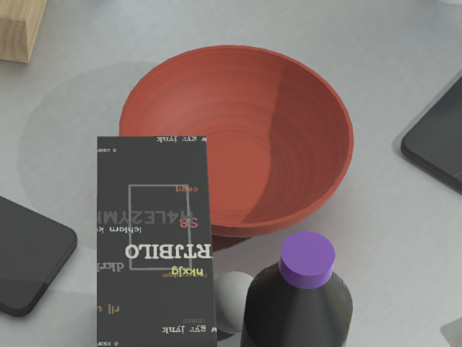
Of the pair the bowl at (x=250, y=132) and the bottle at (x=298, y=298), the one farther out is the bowl.
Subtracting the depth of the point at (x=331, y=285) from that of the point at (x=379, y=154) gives 24.3 centimetres.
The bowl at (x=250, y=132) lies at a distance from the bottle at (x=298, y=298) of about 27.0 centimetres.
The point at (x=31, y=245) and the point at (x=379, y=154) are 25.8 centimetres apart.
